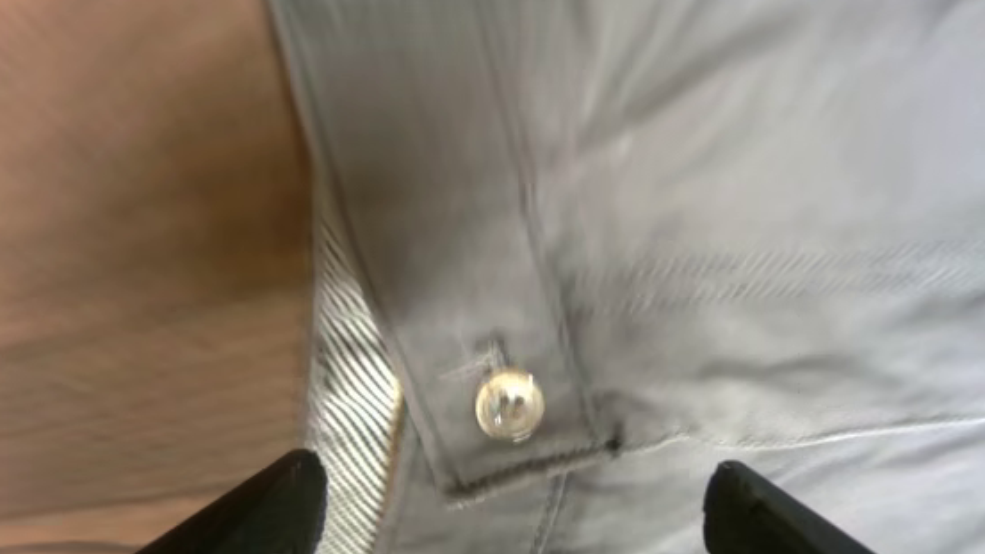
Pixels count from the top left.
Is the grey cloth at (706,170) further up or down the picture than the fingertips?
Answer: The grey cloth at (706,170) is further up in the picture.
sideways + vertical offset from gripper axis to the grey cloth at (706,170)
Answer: It's 0.044 m right and 0.035 m up in the gripper's frame.
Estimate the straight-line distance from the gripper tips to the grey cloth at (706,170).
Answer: About 0.084 m straight-line.
